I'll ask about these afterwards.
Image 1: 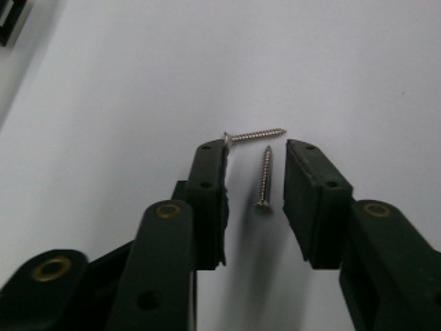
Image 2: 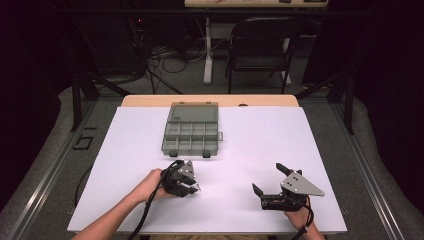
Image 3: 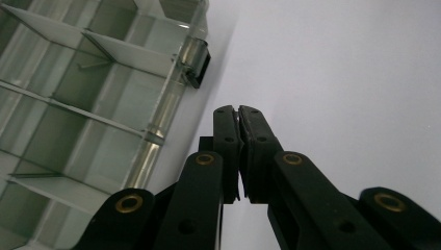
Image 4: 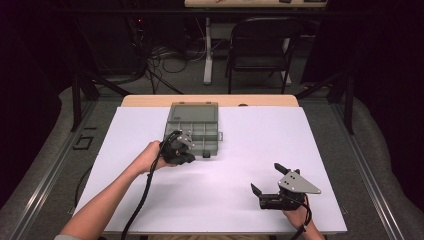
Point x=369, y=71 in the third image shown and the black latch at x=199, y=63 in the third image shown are 5.0 in apart.
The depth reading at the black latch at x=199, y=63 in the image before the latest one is 5.8 in.
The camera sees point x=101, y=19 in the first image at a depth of 5.2 in.
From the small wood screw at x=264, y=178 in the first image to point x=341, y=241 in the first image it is 1.7 in.
